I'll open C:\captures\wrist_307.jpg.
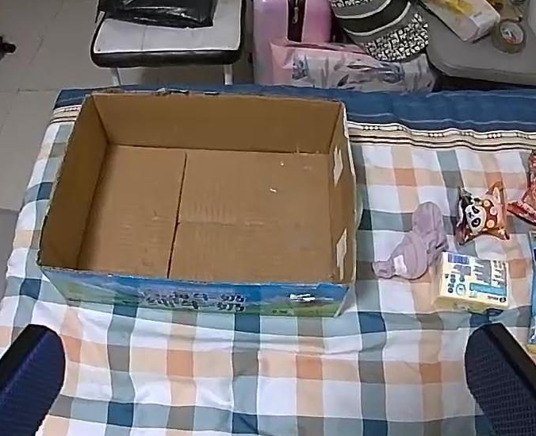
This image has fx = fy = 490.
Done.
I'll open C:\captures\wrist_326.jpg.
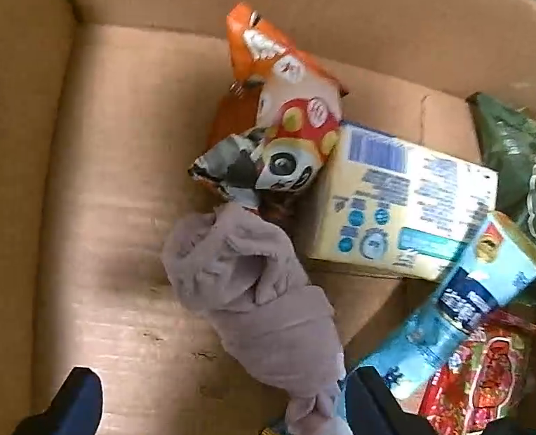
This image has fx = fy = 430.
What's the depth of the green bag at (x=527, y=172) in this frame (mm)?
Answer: Depth: 212 mm.
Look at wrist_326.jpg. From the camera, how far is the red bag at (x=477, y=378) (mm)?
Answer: 203 mm, roughly.
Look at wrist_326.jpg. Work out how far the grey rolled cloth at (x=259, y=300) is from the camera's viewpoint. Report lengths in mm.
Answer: It's about 163 mm away.
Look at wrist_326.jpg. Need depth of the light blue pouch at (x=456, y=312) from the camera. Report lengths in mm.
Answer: Maybe 175 mm.
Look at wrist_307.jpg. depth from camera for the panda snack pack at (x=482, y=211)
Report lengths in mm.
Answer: 589 mm or so.
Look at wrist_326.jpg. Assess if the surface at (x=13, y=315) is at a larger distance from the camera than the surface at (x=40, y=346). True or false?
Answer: false
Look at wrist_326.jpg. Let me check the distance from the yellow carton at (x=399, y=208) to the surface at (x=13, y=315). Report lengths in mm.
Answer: I'd say 172 mm.
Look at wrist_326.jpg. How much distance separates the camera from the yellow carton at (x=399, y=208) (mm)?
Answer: The camera is 184 mm from the yellow carton at (x=399, y=208).
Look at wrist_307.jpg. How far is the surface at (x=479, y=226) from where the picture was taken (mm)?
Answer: 597 mm.
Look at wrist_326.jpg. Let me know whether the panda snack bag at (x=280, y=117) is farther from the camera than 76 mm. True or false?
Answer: true
